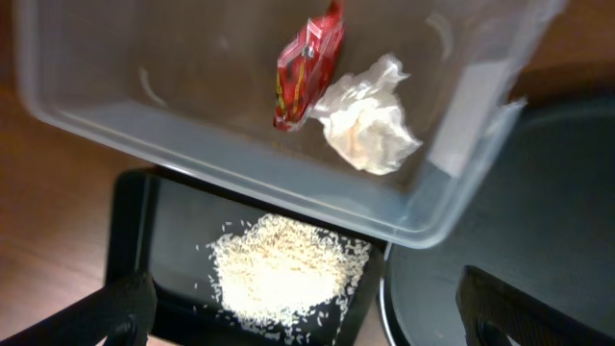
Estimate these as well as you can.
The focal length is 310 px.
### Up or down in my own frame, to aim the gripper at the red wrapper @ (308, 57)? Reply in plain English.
In gripper coordinates, the vertical direction toward the red wrapper @ (308, 57) is up.

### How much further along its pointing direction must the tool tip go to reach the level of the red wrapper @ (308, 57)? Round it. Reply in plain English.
The remaining forward travel before the fingers are even with the red wrapper @ (308, 57) is 0.19 m.

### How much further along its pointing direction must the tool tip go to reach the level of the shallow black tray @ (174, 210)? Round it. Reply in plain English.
The remaining forward travel before the fingers are even with the shallow black tray @ (174, 210) is 0.22 m.

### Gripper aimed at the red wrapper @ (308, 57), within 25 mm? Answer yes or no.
no

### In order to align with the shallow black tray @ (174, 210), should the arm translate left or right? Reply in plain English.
From the hand's current position, the shallow black tray @ (174, 210) is to the left.

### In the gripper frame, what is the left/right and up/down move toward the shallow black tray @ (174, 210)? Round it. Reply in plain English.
The in-plane displacement from the gripper axis to the shallow black tray @ (174, 210) amounts to 0.15 m to the left and 0.11 m down.

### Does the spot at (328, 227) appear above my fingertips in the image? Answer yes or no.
Yes.

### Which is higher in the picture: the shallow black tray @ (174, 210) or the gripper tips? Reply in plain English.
The shallow black tray @ (174, 210) is higher in the picture.

